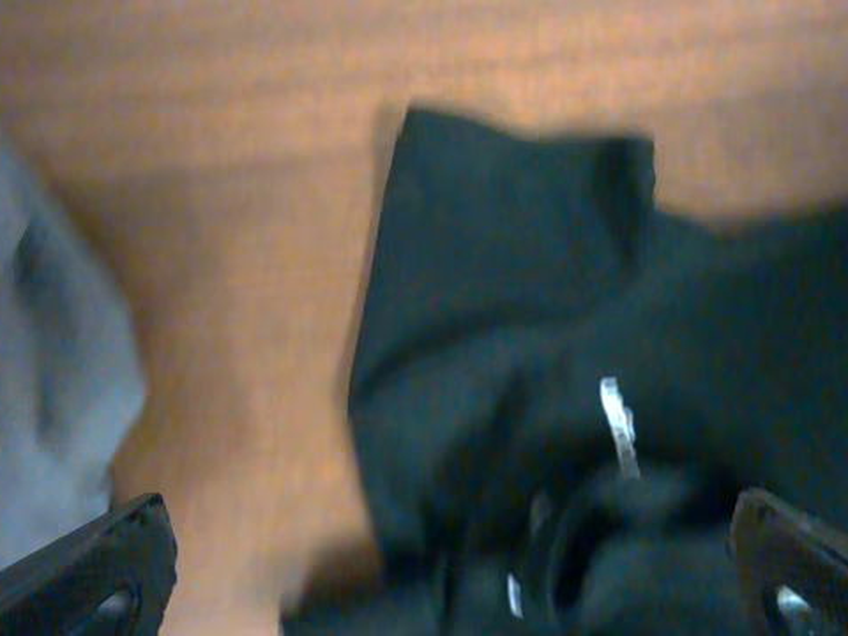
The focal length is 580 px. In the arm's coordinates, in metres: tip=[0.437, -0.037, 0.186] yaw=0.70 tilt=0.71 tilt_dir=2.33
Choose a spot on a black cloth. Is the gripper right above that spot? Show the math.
Black cloth: at (804, 341)
Spot straight below the gripper: (471, 485)
Offset right in the image ~ 0.173 m
Offset up in the image ~ 0.073 m
Image right, in the arm's axes = (cos(yaw), sin(yaw)) = (cos(0.70), sin(0.70)) = (0.765, 0.644)
Image up, in the arm's axes = (-sin(yaw), cos(yaw)) = (-0.644, 0.765)
Move = offset right * image right + offset up * image up = 0.173 * (0.765, 0.644) + 0.073 * (-0.644, 0.765) = (0.085, 0.167) m
New position = tip + move = (0.437, -0.037) + (0.085, 0.167) = (0.522, 0.130) m
Distance to move = sqrt(0.085**2 + 0.167**2) = 0.187 m
Lined up (within 0.02 m)? 0.187 >= 0.02, so no
